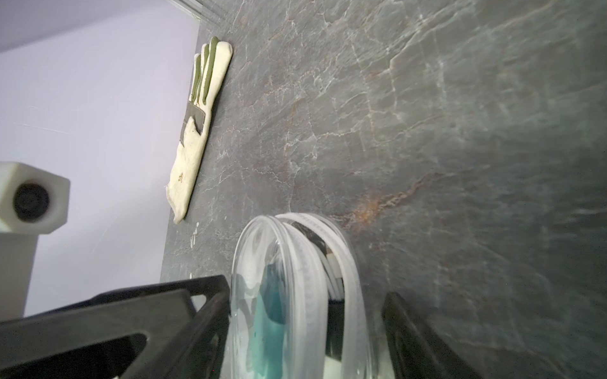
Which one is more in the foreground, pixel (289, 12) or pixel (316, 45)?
Pixel (316, 45).
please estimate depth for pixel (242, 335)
12.4 cm.
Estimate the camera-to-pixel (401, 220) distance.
10.0 cm.
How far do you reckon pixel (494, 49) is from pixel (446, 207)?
6.0 cm.
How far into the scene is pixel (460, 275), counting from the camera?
8.2 cm.
